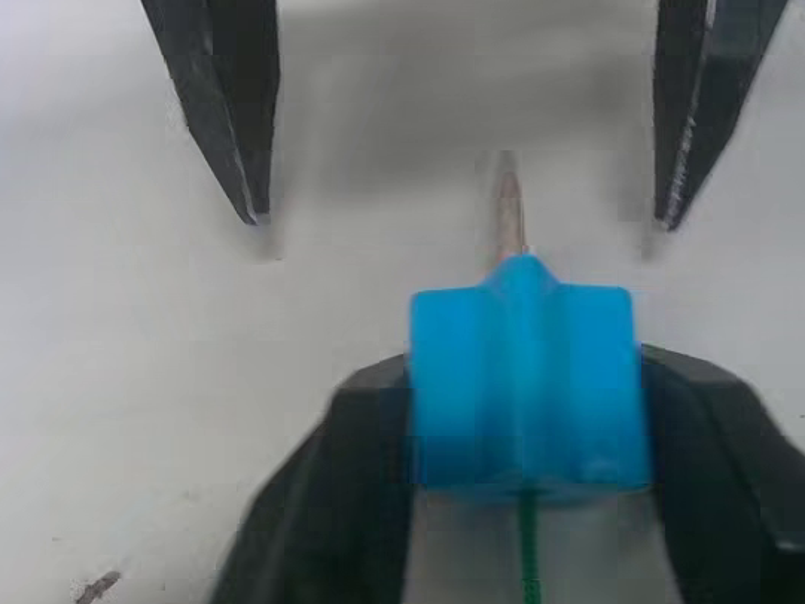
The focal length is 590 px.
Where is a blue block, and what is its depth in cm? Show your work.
Pixel: (526, 360)
Endpoints: (525, 256), (531, 486)
Span in the image = √((531 − 525)² + (486 − 256)²) = 230 px
Physical span ≈ 3.2 cm
Distance = focal length × physical span ÷ span in the image = 590 × 3.2 ÷ 230 = 8.2 cm
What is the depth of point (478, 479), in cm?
7.4
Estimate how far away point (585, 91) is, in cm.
12.9
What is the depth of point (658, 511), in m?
0.083
